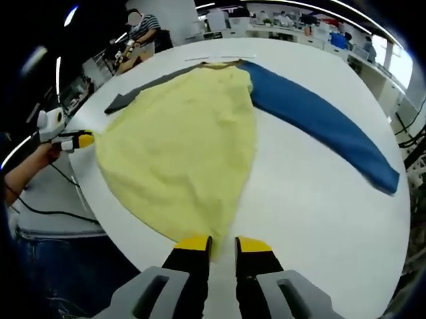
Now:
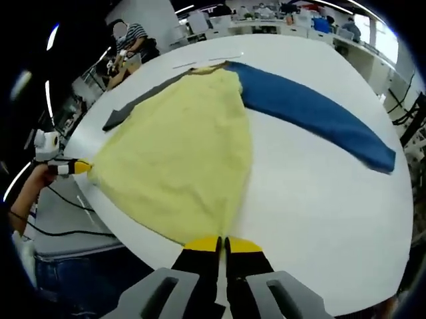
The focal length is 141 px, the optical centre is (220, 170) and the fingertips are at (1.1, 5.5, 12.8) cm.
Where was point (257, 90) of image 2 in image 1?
[268, 91]
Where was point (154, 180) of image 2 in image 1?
[151, 168]
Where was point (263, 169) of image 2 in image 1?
[265, 169]
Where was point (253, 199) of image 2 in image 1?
[251, 197]
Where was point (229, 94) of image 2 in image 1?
[239, 91]
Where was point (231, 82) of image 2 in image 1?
[242, 79]
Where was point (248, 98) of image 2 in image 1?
[258, 97]
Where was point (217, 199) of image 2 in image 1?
[213, 195]
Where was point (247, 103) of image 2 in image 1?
[256, 102]
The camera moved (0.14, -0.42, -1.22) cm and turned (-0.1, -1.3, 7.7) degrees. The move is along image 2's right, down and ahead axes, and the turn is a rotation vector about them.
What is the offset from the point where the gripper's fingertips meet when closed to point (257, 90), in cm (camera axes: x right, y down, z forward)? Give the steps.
In image 1: (268, 91)
Lens distortion: too large to triangulate
Depth ~ 22.6 cm
Right of the camera ~ 7.0 cm
Down from the camera ~ -15.0 cm
From the fingertips = (right, down, depth) - fingertips = (7.0, -15.0, 22.6) - (1.1, 5.5, 12.8) = (5.9, -20.5, 9.8) cm
Between the fingers? no
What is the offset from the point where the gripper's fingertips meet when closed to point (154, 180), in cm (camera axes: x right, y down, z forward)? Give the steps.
In image 1: (151, 168)
Lens distortion: small
Corrected for the turn = (151, 168) rotated by (0.1, 1.3, -7.7) degrees = (155, 177)
Parallax in y = 177 - 180 = -3 px, too small to triangulate
Depth ~ 18.4 cm
Right of the camera ~ -9.2 cm
Down from the camera ~ 1.3 cm
From the fingertips = (right, down, depth) - fingertips = (-9.2, 1.3, 18.4) - (1.1, 5.5, 12.8) = (-10.3, -4.2, 5.6) cm
Between the fingers? no
